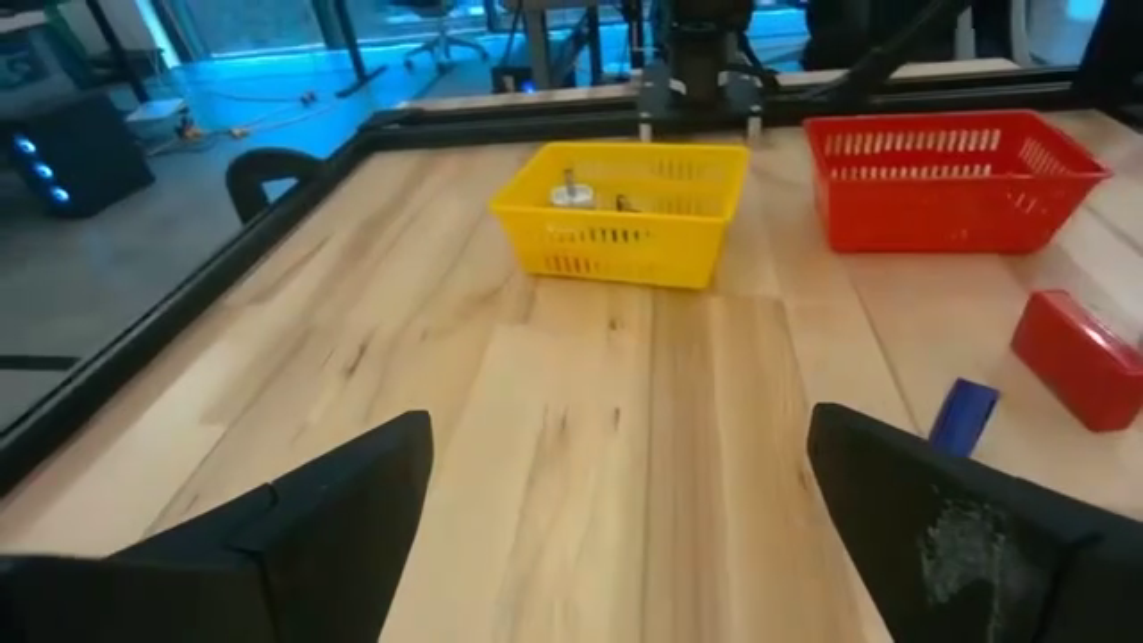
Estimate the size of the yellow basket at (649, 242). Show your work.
Physical size ≈ 15.5 cm
Edges: (490, 204), (730, 218)
Apparent size = √((730 − 490)² + (218 − 204)²) = 240 px
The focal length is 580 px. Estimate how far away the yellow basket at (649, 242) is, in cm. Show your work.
Depth = focal length × physical size / apparent size = 580 × 15.5 / 240 = 37.5 cm
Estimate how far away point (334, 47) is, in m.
4.536
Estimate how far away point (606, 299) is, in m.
0.375
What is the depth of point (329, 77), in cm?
425.6
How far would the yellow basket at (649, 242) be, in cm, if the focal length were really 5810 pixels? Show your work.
Depth = focal length × physical size / apparent size = 5810 × 15.5 / 240 = 375.2 cm
